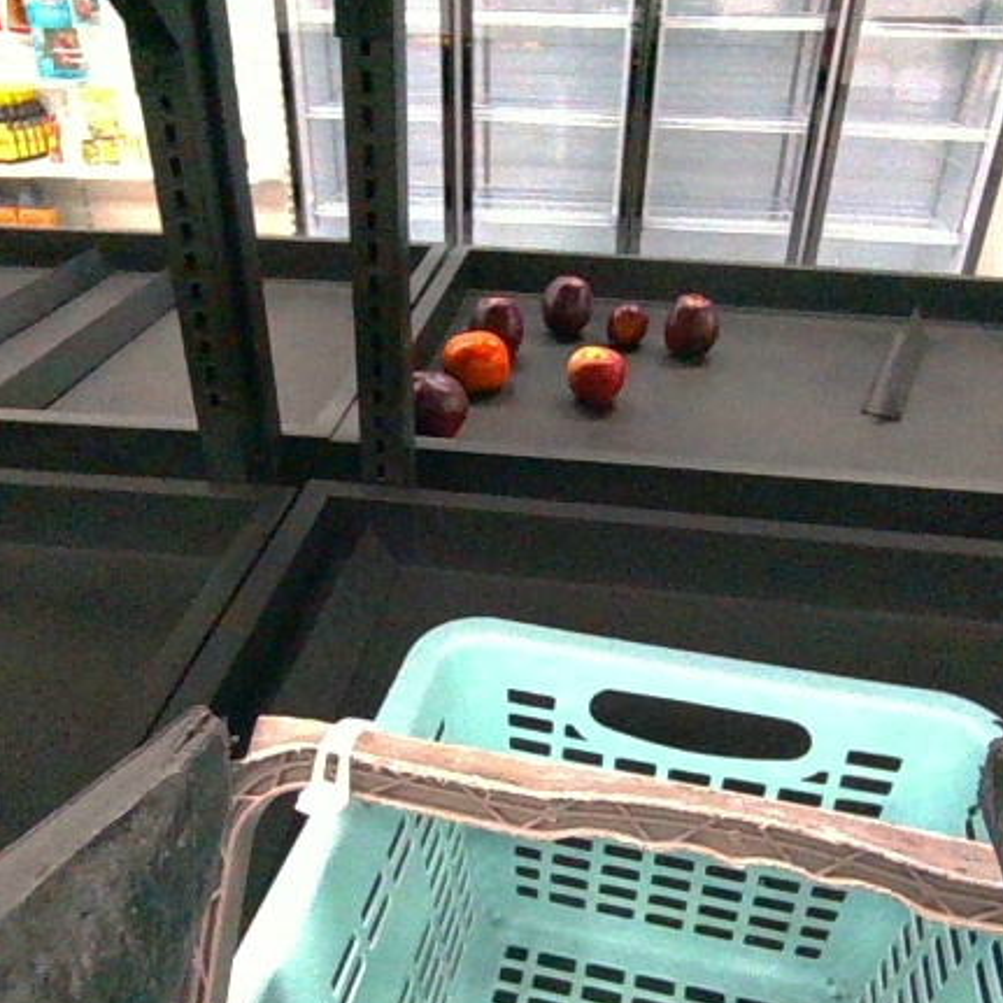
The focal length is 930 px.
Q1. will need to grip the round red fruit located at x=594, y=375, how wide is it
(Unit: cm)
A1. 7.5 cm

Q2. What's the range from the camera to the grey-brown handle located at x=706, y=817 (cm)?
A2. 23.9 cm

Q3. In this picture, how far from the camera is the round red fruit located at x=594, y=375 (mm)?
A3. 1183 mm

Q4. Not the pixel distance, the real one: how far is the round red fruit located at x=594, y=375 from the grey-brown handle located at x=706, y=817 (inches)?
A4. 38.8 in

